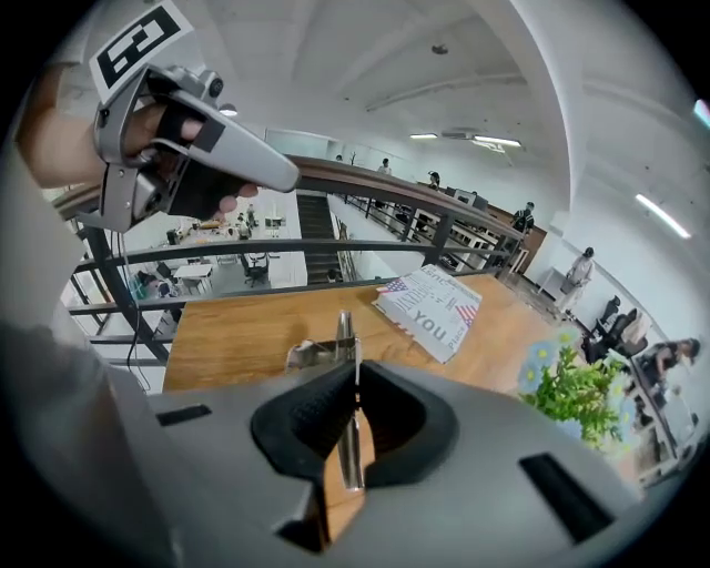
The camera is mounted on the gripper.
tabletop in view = Yes
